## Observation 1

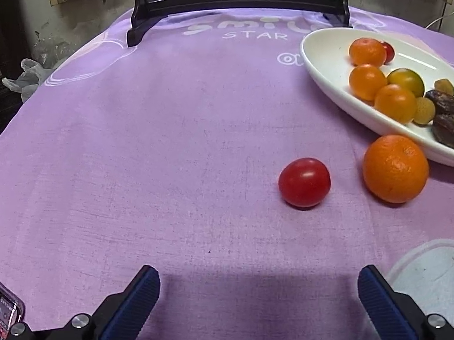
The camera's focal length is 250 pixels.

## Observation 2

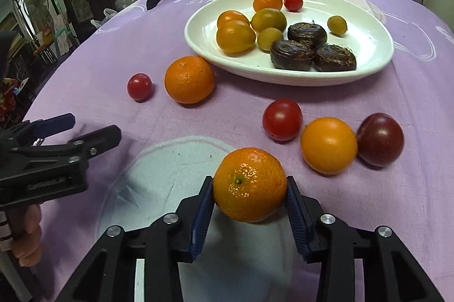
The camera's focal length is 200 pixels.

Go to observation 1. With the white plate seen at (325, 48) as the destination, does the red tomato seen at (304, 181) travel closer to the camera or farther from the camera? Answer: Farther.
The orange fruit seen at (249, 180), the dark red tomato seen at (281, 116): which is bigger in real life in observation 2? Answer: The orange fruit.
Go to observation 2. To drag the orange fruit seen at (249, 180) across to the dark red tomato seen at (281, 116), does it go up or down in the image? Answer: Up.
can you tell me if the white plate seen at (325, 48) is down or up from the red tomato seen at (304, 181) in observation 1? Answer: Up.
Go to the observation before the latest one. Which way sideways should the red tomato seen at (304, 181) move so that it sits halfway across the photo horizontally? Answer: Left.
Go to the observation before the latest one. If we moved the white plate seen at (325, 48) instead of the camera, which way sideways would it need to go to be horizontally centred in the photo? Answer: Left.
